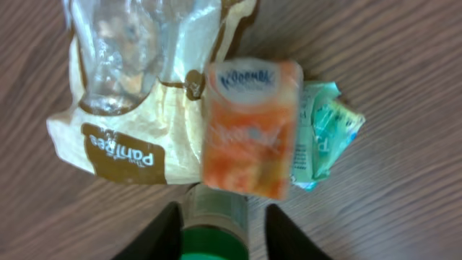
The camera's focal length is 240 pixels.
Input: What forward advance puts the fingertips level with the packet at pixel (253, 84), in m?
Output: 0.06
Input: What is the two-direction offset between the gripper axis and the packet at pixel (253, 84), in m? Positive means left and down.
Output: -0.01, -0.04
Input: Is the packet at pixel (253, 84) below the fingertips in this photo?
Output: no
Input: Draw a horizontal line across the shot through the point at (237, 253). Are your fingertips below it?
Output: no
